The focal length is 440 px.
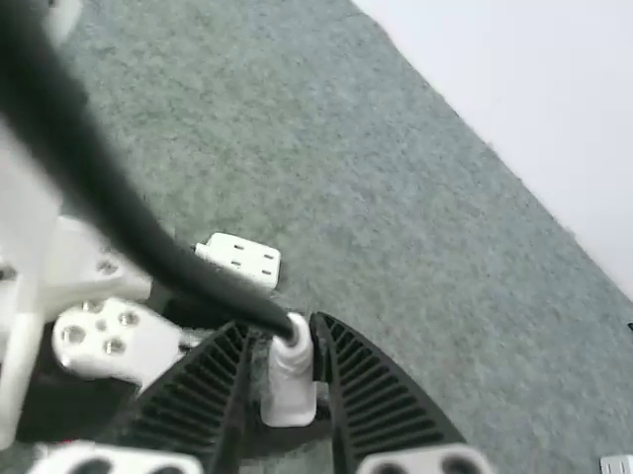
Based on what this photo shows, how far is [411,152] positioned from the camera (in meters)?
0.420

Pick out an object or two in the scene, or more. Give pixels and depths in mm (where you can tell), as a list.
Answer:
- thick black cord (119,212)
- white plug (289,380): 117 mm

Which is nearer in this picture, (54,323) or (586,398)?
(54,323)

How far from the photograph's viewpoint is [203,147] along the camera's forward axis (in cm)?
34.7

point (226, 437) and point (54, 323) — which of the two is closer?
point (226, 437)

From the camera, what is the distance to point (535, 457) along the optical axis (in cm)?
32.7

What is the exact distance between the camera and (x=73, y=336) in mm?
131

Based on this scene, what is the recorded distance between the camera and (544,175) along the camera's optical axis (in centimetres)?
44.6

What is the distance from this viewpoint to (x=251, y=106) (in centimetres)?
38.1

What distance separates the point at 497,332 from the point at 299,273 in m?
0.172

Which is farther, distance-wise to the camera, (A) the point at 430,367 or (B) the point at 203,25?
(B) the point at 203,25

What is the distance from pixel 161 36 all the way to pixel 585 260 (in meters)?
0.441

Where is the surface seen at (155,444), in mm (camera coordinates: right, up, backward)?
(-29, -36, -77)

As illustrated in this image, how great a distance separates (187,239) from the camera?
0.310 meters

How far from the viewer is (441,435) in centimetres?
8.2

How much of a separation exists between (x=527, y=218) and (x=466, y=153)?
87 mm

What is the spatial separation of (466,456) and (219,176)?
0.297 metres

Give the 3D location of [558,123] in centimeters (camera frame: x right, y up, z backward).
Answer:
(21.5, 10.5, -41.3)
